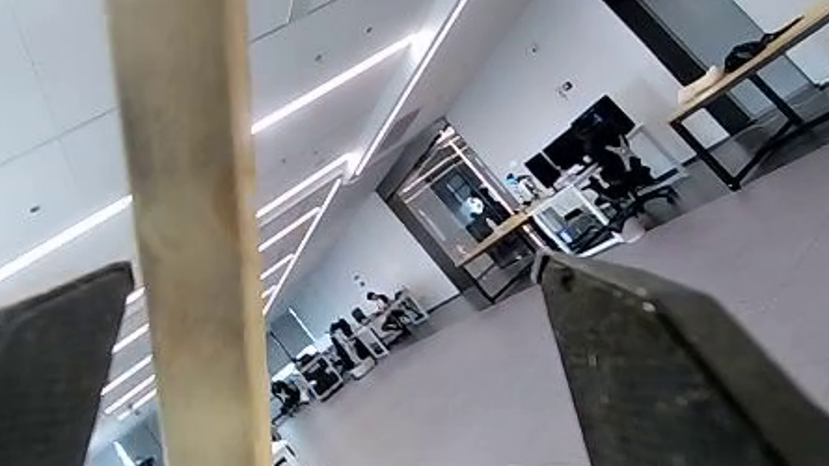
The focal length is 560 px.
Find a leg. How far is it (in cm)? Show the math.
Location: (194, 202)
Edge pixels: (133, 216), (254, 206)
Apparent size = √((254 − 133)² + (216 − 206)²) = 121 px
Physical size ≈ 1.9 cm
Depth = focal length × physical size / apparent size = 560 × 1.9 / 121 = 8.8 cm
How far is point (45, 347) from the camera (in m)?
0.071
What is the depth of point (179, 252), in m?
0.089
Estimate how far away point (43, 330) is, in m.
0.070
